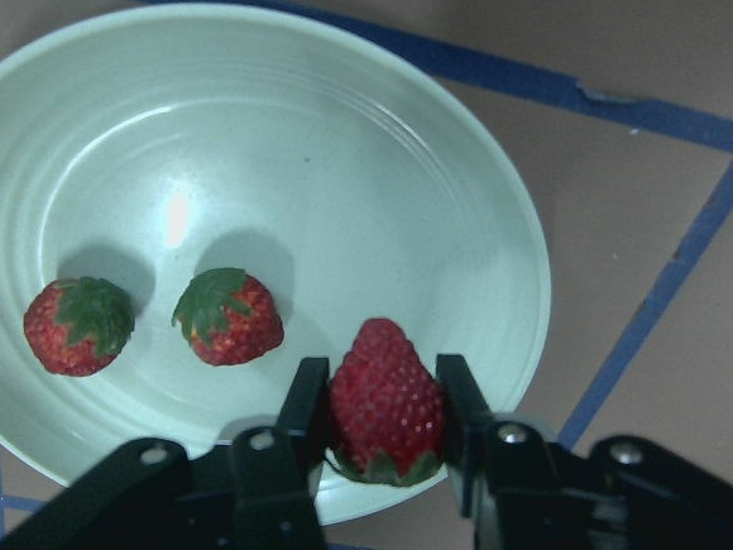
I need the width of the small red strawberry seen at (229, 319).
2.9cm

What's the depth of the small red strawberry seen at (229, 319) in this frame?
18.1cm

